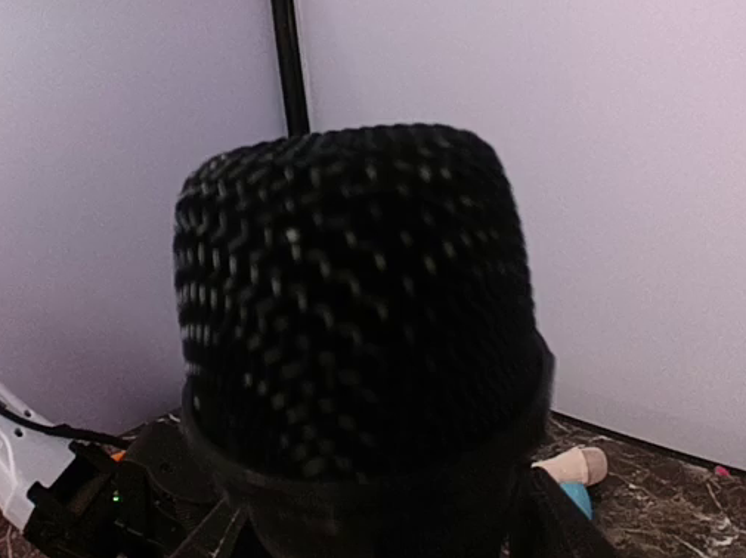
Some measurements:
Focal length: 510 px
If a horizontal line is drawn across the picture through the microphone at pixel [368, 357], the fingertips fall below it.
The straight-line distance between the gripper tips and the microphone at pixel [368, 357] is 0.055 metres.
